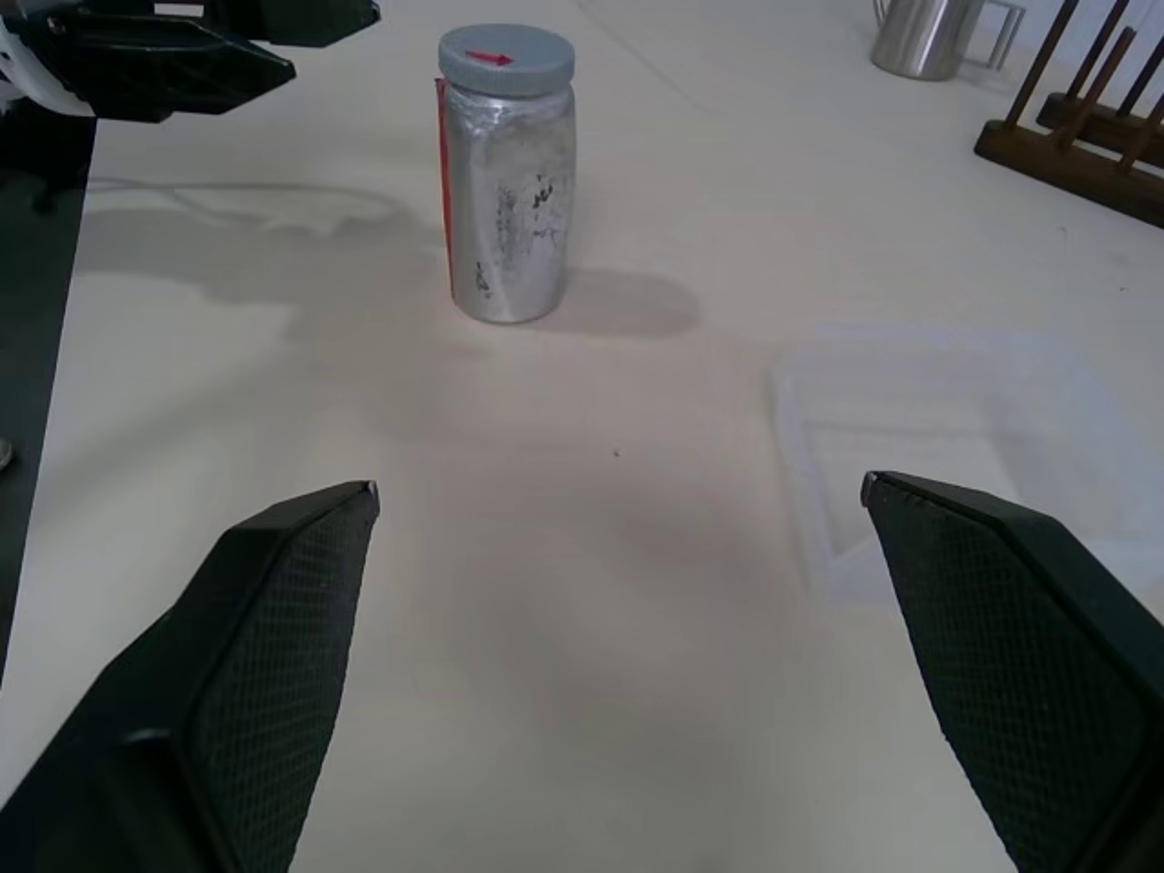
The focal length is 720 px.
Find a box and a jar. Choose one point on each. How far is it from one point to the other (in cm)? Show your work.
Box: pixel (983, 448), depth ~ 27.7 cm
Jar: pixel (504, 184), depth ~ 26.6 cm
Gap in the image plane ~ 20.8 cm
Depth gap = 27.7 - 26.6 = 1.1 cm
Distance = sqrt(gap in the image plane**2 + depth gap**2) = sqrt(20.8**2 + 1.1**2) = 20.8 cm
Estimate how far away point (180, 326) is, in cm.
30.0
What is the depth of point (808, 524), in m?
0.25
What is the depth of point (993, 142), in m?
0.47
